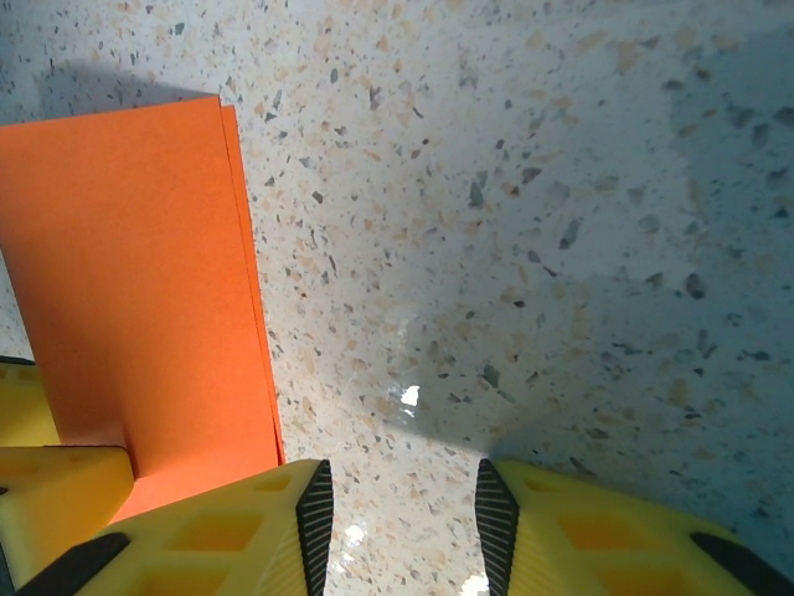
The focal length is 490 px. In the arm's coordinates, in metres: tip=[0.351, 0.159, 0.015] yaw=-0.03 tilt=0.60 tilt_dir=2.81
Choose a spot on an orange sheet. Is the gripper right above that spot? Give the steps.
Orange sheet: at (128, 239)
Spot straight below the gripper: (429, 460)
Error right in the picture ~ -0.084 m
Error up in the picture ~ 0.041 m
Picture right, in the arm's axes = (cos(yaw), sin(yaw)) = (cos(-0.03), sin(-0.03)) = (1.000, -0.030)
Picture up, in the arm's axes = (-sin(yaw), cos(yaw)) = (0.030, 1.000)
Move = error right * picture right + error up * picture up = -0.084 * (1.000, -0.030) + 0.041 * (0.030, 1.000) = (-0.083, 0.044) m
New position = tip + move = (0.351, 0.159) + (-0.083, 0.044) = (0.268, 0.203) m
Length of the move = sqrt((-0.083)**2 + 0.044**2) = 0.094 m
Lined up (within 0.02 m)? 0.094 >= 0.02, so no
